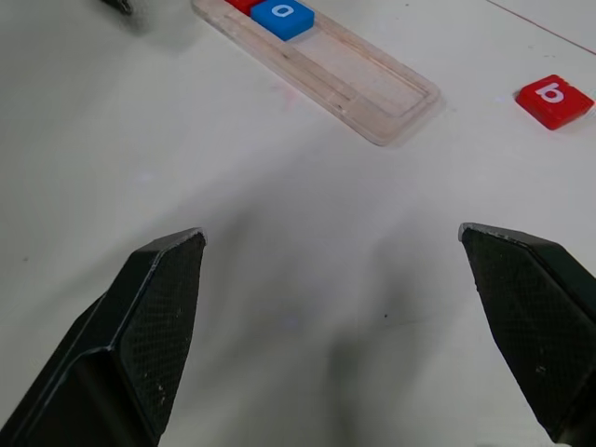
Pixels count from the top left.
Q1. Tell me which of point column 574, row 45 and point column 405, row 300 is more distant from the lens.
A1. Of point column 574, row 45 and point column 405, row 300, the more remote from the camera is point column 574, row 45.

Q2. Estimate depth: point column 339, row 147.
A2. The camera depth at point column 339, row 147 is 7.7 inches.

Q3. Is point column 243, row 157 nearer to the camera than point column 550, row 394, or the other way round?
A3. From the camera's viewpoint, the closer of point column 550, row 394 and point column 243, row 157 is point column 550, row 394.

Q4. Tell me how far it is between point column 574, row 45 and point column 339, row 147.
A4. Between point column 574, row 45 and point column 339, row 147, the distance is 8.2 inches.

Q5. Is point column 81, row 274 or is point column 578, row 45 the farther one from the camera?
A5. Comparing how far point column 81, row 274 and point column 578, row 45 are from the camera, the farther is point column 578, row 45.

